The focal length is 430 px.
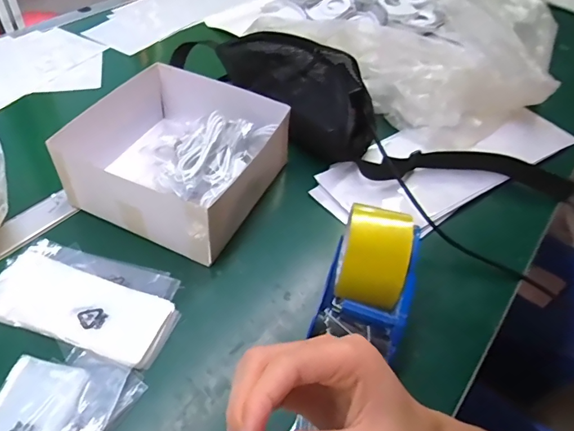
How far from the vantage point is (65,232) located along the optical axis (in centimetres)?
47.2

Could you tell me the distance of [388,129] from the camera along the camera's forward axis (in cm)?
65.5

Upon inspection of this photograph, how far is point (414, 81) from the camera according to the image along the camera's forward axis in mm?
630

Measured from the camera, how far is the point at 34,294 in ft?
1.346

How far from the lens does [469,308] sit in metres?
0.478

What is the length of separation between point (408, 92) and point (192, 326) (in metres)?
0.449

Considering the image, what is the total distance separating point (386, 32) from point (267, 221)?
409 millimetres

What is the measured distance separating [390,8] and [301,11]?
159 millimetres

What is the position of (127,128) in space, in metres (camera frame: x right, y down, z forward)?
(-0.212, -0.116, 0.554)

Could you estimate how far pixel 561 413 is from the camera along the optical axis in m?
1.114

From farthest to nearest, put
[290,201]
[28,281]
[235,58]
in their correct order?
[235,58], [290,201], [28,281]

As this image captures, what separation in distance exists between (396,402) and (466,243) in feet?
1.046

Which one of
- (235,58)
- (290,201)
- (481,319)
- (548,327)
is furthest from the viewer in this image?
(548,327)

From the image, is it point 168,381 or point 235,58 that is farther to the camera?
point 235,58

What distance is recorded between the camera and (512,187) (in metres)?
0.601

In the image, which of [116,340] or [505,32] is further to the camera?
[505,32]

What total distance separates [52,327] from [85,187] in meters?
0.153

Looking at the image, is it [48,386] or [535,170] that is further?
[535,170]

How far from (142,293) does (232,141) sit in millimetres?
211

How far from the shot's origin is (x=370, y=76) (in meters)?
0.689

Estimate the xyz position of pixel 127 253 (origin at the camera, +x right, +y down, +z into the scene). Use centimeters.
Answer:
(-17.9, 4.3, 47.0)

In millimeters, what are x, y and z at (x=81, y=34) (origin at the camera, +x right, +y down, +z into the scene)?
(-394, -348, 791)

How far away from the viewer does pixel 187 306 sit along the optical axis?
43.1 centimetres
